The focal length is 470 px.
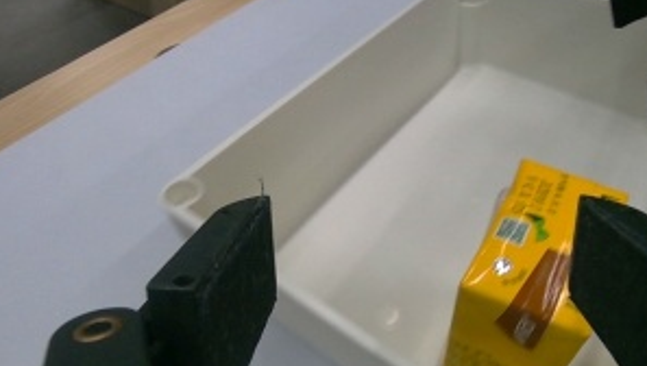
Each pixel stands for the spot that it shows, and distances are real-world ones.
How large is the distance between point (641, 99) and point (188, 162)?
0.326 metres

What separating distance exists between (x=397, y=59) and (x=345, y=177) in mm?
87

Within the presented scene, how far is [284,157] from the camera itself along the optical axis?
0.266m

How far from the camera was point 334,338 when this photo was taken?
187mm

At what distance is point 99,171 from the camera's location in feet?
1.139

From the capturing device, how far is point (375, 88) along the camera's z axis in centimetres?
31.0

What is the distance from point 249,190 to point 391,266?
3.54 inches

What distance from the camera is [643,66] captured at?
30.5 centimetres

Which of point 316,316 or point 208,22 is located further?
point 208,22

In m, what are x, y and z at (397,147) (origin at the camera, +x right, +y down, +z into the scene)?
(0.053, -0.025, 0.335)

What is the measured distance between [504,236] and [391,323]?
0.359 ft

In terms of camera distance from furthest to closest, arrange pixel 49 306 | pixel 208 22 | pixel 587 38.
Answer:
pixel 208 22, pixel 587 38, pixel 49 306

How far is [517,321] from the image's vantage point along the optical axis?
143 millimetres

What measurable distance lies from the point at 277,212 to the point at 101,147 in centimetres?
16.7

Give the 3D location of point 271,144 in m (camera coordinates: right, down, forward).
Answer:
(-0.027, -0.020, 0.255)

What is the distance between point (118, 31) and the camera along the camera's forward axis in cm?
167.9

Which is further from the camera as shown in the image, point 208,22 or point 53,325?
point 208,22

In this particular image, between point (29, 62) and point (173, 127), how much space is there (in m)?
1.499

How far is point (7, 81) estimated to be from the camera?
1529 millimetres

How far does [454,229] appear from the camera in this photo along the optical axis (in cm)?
28.1

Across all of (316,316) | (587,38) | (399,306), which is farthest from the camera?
(587,38)

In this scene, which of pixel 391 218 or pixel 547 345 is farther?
pixel 391 218

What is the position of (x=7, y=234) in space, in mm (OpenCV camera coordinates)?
(-196, 33, 316)
